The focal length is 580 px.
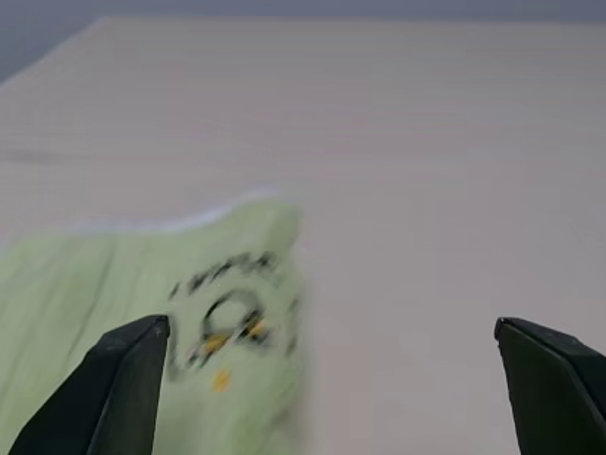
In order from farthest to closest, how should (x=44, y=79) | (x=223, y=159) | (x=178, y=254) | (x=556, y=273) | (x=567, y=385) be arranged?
1. (x=44, y=79)
2. (x=223, y=159)
3. (x=556, y=273)
4. (x=178, y=254)
5. (x=567, y=385)

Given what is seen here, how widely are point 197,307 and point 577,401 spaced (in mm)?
124

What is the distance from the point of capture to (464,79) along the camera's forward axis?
23.97 inches

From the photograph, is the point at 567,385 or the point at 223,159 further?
the point at 223,159

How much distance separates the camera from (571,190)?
15.04 inches

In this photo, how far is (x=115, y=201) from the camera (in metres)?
0.35

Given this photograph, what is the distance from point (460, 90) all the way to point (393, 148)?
0.586ft

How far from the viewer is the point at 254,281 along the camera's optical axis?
197 mm

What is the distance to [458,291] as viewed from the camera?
278 millimetres

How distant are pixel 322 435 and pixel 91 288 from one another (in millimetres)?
96

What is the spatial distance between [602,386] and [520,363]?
2.2 cm

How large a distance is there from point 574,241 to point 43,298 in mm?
270

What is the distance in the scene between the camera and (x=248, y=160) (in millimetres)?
411

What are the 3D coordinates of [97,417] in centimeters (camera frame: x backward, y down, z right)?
(-8.1, 2.7, -3.0)

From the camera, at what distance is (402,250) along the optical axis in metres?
0.31

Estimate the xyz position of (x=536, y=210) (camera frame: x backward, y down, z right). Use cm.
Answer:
(-35.5, -0.9, 14.0)

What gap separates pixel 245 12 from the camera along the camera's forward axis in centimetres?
92.8

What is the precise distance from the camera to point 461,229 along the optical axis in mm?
331

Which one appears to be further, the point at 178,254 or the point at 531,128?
the point at 531,128

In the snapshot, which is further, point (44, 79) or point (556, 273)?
point (44, 79)

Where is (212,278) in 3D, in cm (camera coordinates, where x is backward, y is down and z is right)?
(-19.7, 1.8, -3.1)

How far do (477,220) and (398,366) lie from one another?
0.14 m

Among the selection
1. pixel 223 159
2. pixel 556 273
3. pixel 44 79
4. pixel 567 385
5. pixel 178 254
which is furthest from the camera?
pixel 44 79
